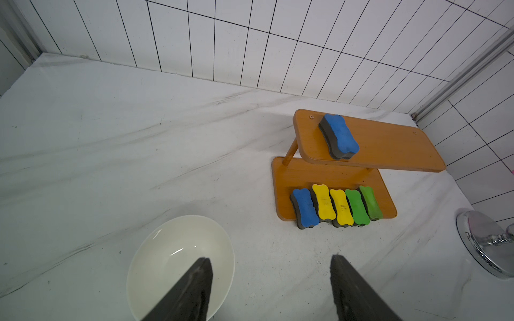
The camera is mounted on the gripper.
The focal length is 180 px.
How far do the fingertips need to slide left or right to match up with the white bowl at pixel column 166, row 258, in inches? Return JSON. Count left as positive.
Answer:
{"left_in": 5.8}
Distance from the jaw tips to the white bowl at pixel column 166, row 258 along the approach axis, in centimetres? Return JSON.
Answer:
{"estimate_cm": 11.5}
